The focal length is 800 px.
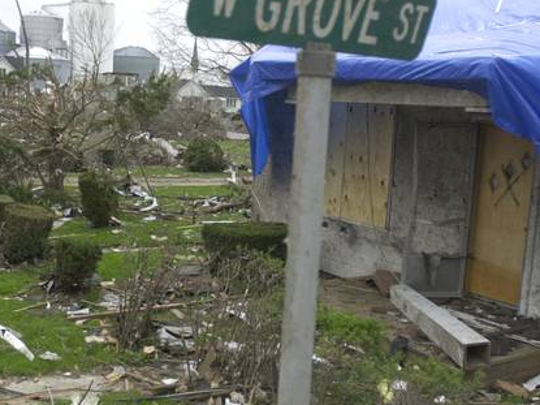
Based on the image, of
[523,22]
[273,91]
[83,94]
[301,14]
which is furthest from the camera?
[83,94]

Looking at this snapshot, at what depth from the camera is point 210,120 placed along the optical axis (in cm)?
3370

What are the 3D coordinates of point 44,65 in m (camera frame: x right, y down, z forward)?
(-4.65, -2.82, 16.23)

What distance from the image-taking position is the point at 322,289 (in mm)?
10616

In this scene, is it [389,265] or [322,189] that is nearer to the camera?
[322,189]

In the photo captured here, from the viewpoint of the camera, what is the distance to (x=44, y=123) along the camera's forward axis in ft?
49.3

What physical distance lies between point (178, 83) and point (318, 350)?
2463 centimetres

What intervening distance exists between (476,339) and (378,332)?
4.68 ft

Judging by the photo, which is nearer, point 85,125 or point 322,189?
point 322,189

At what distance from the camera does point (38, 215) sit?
36.1 feet

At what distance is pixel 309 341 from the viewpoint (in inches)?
92.6

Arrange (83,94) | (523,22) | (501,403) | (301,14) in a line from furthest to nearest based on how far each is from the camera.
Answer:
(83,94), (523,22), (501,403), (301,14)

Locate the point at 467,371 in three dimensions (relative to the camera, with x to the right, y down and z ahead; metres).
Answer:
(1.76, 1.51, 7.21)

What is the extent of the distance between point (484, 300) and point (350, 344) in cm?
460

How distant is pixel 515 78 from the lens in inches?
287

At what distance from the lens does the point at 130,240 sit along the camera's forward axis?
8.54 m

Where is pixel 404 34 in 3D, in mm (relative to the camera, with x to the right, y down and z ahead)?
(417, -523, 2505)

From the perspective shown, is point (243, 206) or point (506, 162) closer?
point (506, 162)

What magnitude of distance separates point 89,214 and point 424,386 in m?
10.4

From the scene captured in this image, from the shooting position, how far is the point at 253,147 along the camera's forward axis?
39.5 feet

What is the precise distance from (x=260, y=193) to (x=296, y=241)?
35.5ft

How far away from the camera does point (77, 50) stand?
132ft

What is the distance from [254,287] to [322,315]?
62 centimetres
